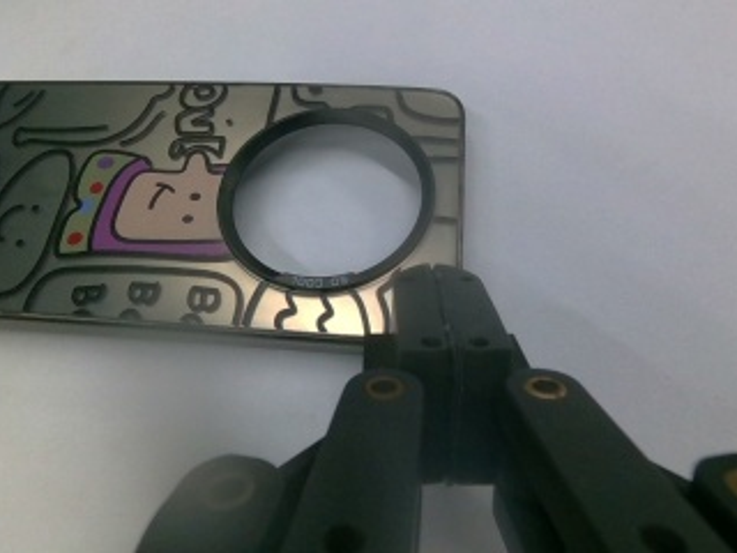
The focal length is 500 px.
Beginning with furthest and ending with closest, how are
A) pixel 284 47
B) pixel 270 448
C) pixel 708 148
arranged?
1. pixel 284 47
2. pixel 708 148
3. pixel 270 448

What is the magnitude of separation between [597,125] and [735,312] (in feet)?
0.206

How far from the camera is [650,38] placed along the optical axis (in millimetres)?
155

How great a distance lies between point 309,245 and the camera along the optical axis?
0.134 meters

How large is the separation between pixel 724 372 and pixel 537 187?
6.3cm

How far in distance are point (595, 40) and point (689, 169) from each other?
55 mm

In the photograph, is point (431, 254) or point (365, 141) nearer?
point (431, 254)

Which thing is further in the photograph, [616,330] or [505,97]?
[505,97]

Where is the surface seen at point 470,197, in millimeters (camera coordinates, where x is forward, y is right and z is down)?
(136, 28, -22)

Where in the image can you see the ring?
[325,206]

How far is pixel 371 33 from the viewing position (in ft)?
0.551

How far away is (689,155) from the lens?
5.29 inches

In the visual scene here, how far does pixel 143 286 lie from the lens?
0.124 metres

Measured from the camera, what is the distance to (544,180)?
136 mm

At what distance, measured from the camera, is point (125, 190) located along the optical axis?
136 mm

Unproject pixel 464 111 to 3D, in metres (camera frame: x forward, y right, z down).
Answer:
(0.140, 0.027, -0.046)

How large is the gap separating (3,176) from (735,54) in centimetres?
21.9

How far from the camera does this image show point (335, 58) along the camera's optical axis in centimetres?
16.5
